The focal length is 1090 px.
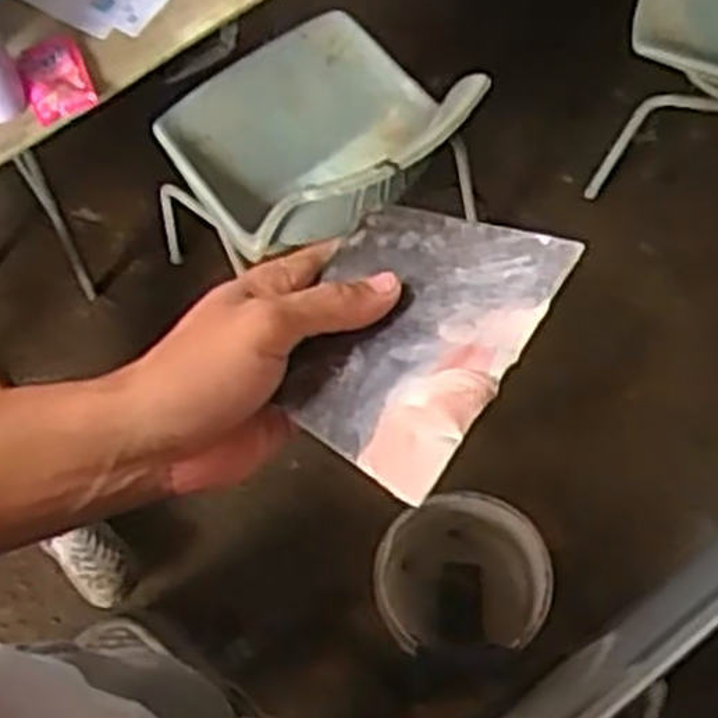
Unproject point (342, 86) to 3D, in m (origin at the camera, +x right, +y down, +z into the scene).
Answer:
(-0.030, -0.501, 2.054)

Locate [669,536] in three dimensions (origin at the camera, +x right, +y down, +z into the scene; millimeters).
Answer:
(610, 349, 2139)

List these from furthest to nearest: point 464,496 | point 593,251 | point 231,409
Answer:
point 593,251, point 464,496, point 231,409

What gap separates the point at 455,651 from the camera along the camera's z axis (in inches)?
76.19

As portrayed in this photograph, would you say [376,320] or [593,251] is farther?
[593,251]

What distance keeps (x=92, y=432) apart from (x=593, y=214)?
6.996 ft

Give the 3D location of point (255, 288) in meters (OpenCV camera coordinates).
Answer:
(-0.044, -0.030, 0.465)

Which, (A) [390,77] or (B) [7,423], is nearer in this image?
(B) [7,423]

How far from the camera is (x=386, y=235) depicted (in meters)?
0.509

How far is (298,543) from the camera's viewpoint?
7.298 ft

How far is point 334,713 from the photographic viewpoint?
2022 mm

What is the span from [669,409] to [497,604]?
0.644 meters

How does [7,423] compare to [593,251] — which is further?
[593,251]

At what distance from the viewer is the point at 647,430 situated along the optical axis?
7.611 ft

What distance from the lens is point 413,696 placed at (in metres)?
2.020

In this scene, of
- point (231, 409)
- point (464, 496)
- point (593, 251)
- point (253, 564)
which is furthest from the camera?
point (593, 251)

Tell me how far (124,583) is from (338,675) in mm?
447

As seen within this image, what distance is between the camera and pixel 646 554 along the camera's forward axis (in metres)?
2.146

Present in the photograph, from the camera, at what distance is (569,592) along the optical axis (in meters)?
2.179

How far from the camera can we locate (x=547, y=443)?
7.775 feet

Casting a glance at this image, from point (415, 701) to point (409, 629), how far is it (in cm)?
16.9

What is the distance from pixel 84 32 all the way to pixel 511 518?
1.082 meters

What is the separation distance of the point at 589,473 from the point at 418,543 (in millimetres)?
453
